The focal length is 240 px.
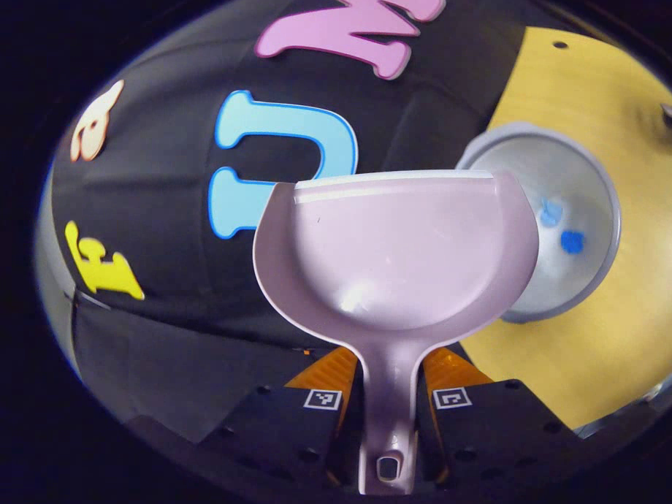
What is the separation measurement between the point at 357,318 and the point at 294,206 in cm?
11.5

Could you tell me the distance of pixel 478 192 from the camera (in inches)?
5.88

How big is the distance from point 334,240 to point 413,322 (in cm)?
8.8

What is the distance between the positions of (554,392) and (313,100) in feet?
2.105

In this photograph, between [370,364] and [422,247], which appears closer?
[370,364]

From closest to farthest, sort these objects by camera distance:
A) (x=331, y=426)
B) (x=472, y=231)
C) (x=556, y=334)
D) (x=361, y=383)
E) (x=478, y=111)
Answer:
1. (x=331, y=426)
2. (x=361, y=383)
3. (x=472, y=231)
4. (x=556, y=334)
5. (x=478, y=111)

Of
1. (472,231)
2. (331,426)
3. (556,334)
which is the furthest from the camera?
(556,334)

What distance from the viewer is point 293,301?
0.504 feet

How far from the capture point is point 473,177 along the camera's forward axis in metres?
0.150

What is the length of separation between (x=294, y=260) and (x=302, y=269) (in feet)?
0.037

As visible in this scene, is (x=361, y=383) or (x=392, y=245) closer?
(x=361, y=383)

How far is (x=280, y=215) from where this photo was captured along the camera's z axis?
0.189 metres

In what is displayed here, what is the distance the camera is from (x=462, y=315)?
0.410 feet

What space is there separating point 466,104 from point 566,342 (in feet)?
1.636

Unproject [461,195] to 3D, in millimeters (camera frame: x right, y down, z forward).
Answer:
(93, -50, 153)

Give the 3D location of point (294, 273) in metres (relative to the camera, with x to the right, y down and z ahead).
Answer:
(-0.032, 0.018, 0.176)

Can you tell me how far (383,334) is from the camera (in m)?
0.133

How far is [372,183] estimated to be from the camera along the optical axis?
0.174 m

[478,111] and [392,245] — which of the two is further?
[478,111]

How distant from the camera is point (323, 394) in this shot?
0.248 ft

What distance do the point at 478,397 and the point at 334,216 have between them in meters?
0.162

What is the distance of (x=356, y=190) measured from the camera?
0.585 feet

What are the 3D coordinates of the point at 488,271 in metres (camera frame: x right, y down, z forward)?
(0.104, 0.015, 0.135)
